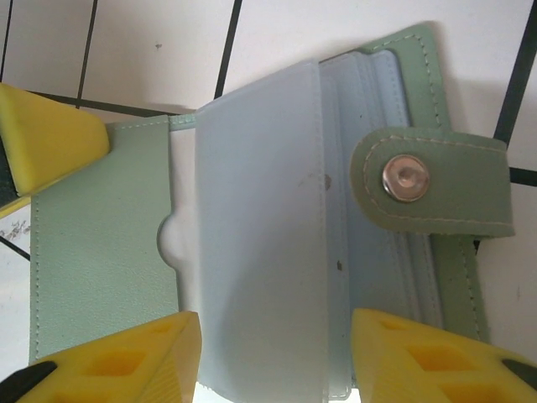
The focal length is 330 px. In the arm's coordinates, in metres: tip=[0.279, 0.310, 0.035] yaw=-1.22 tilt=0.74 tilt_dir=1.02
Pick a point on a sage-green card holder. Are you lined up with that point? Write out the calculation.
Sage-green card holder: at (304, 237)
Going straight down, the gripper lands at: (278, 325)
Error right in the picture ≈ 0.009 m
Error up in the picture ≈ 0.025 m
Picture right, in the arm's axes = (cos(yaw), sin(yaw)) = (cos(-1.22), sin(-1.22)) = (0.344, -0.939)
Picture up, in the arm's axes = (-sin(yaw), cos(yaw)) = (0.939, 0.344)
Move = error right * picture right + error up * picture up = 0.009 * (0.344, -0.939) + 0.025 * (0.939, 0.344) = (0.027, 0.000) m
Goal = tip + move = (0.279, 0.310) + (0.027, 0.000) = (0.306, 0.310) m
Distance to move = sqrt(0.027^2 + 0.000^2) = 0.027 m
Lined up (within 0.02 m)? 0.027 >= 0.02, so no
